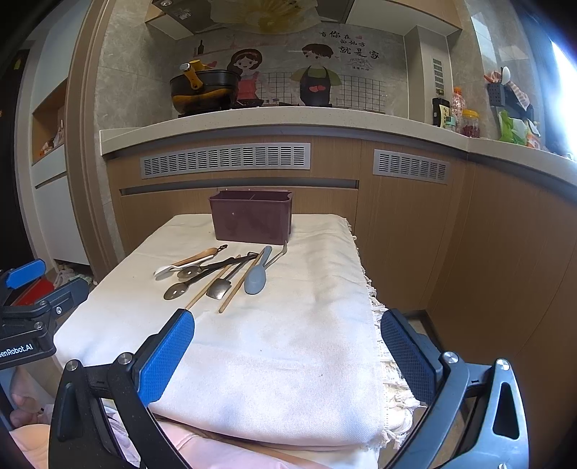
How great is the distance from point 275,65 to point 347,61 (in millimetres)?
392

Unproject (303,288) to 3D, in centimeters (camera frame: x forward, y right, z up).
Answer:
(36.0, 2.7, -7.1)

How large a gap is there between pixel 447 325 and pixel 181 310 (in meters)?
0.937

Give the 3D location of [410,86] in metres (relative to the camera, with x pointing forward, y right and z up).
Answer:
(0.849, 0.688, 0.878)

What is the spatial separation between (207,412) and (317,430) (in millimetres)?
110

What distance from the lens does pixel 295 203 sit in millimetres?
670

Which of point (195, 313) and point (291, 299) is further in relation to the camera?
point (291, 299)

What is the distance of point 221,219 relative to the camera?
49.1 cm

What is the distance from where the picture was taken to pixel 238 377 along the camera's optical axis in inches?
8.27

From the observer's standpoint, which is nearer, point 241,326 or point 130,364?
point 130,364

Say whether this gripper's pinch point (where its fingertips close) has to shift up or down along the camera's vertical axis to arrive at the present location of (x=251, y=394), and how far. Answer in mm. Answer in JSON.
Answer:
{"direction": "down", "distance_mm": 120}

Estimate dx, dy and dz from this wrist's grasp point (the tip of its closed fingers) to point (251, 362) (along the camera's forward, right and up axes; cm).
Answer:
(10.1, -4.3, -10.1)

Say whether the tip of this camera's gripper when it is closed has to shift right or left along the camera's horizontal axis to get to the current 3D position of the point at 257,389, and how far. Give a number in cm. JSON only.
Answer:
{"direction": "left", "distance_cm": 3.2}

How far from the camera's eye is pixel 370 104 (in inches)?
38.06

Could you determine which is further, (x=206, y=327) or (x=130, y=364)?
(x=206, y=327)

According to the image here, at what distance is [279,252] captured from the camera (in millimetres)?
468

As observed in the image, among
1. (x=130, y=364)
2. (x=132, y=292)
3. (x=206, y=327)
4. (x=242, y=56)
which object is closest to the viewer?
(x=130, y=364)

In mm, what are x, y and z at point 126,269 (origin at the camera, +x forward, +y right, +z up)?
(393, -351, -54)

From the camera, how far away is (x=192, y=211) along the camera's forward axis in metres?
0.701

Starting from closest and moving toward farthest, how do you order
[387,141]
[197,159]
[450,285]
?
[387,141]
[197,159]
[450,285]

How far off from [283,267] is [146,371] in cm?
36.1

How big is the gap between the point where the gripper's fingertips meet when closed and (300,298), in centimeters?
21.3

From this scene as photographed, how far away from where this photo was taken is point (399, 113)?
96.4 centimetres

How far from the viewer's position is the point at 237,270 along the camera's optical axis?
406 mm

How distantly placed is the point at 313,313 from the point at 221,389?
16.5 centimetres

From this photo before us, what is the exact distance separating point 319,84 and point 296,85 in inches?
4.74

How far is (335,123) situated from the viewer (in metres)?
0.536
